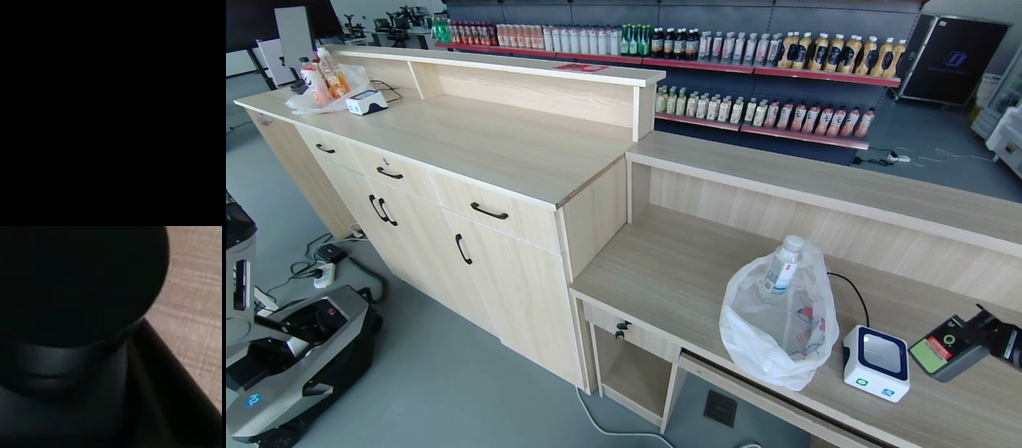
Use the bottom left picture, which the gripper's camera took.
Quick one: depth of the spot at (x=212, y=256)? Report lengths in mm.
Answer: Roughly 307 millimeters.
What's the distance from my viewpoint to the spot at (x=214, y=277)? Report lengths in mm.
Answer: About 306 millimeters from the camera.
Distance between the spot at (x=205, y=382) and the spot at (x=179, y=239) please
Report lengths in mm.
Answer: 92 millimeters or so.
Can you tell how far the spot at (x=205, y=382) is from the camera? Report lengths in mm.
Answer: 302 millimeters, roughly.
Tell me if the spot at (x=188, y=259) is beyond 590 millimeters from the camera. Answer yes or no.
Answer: No
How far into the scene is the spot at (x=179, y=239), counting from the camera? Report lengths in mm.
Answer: Close to 312 millimeters.
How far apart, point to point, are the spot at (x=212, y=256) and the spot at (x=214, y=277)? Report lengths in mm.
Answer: ~13 millimeters
